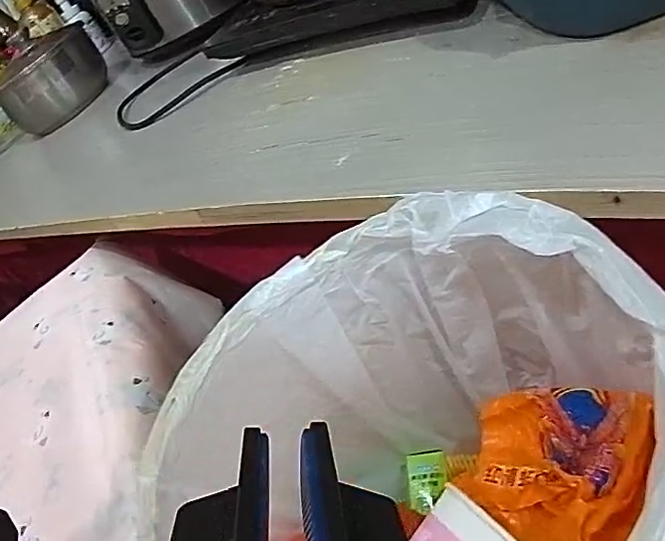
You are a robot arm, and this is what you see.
Weighing the surface at (535,29) against the surface at (368,202) for camera distance, the nearer is the surface at (368,202).
As the crow flies, the surface at (307,237) to the surface at (601,209) is 20.5 cm.
The distance separating the surface at (401,407) and the surface at (368,202) is roughly 14.5 cm.
The surface at (401,407) is at a depth of 40.7 cm.
